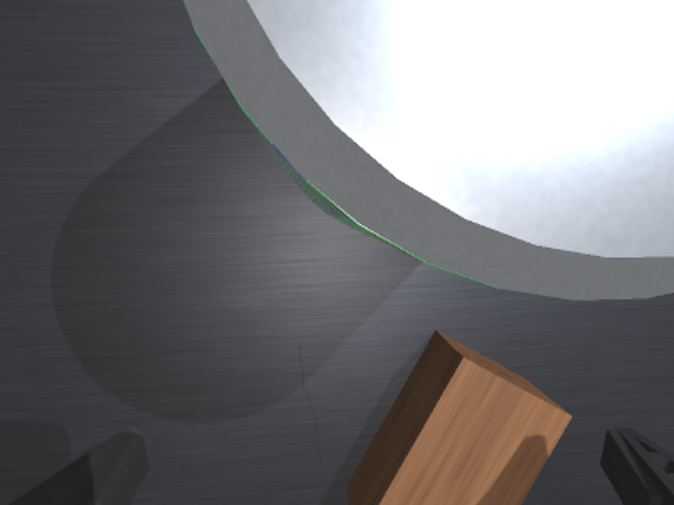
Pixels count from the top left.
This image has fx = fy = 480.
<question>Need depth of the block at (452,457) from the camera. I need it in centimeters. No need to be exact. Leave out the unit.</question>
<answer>12</answer>
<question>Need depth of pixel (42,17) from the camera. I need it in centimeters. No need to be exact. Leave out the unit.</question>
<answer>14</answer>
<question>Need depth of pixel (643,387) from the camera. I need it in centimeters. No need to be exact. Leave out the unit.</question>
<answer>15</answer>
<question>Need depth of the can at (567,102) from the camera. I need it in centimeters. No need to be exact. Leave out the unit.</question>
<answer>3</answer>
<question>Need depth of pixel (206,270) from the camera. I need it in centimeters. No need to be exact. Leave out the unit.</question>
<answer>14</answer>
